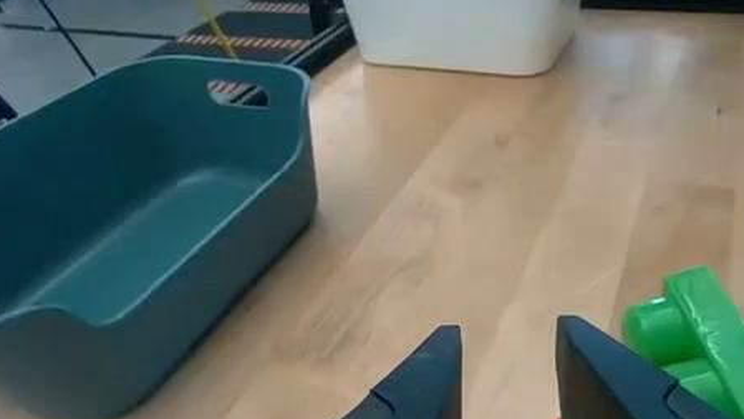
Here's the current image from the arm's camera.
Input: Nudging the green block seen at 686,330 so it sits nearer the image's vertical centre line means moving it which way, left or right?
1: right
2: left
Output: 2
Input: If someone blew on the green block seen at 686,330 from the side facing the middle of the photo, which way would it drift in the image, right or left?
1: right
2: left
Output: 1
